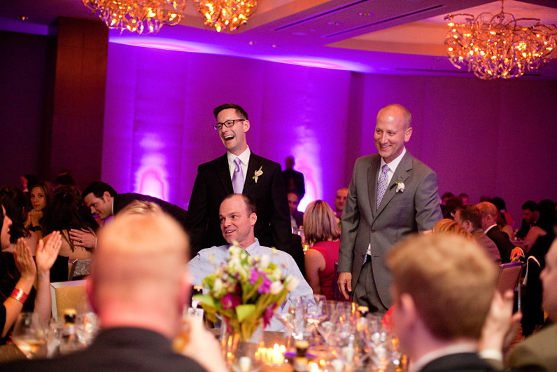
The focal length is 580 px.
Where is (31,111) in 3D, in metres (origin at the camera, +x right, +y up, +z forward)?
(-4.55, 1.38, 10.64)

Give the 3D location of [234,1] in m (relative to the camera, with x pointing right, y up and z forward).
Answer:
(-0.46, 1.95, 6.14)

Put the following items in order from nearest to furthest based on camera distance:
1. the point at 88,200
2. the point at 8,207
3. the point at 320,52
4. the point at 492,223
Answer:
the point at 8,207 → the point at 88,200 → the point at 492,223 → the point at 320,52

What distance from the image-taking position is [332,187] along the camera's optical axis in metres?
12.6

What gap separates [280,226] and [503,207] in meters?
6.67

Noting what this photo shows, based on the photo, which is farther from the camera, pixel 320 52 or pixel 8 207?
pixel 320 52

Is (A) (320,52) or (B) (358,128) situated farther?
(B) (358,128)

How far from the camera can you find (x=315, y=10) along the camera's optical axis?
7645mm

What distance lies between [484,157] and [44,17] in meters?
8.98

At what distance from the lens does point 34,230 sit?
596cm

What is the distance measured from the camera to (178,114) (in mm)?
11234

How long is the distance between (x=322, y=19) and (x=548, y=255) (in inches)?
273

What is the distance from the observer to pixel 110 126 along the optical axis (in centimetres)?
1071

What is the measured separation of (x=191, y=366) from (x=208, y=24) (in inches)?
222

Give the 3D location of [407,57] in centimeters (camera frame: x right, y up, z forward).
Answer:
(236, 234, 1056)

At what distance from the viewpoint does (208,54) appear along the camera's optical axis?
1139cm

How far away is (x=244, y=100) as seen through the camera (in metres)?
11.7

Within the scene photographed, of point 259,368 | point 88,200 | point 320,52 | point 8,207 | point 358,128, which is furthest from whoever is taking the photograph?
point 358,128

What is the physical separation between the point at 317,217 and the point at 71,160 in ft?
17.5

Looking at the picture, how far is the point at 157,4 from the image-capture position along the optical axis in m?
5.95

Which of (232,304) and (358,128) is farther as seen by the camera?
(358,128)

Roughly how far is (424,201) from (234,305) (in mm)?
1719

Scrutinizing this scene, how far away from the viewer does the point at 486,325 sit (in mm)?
1639
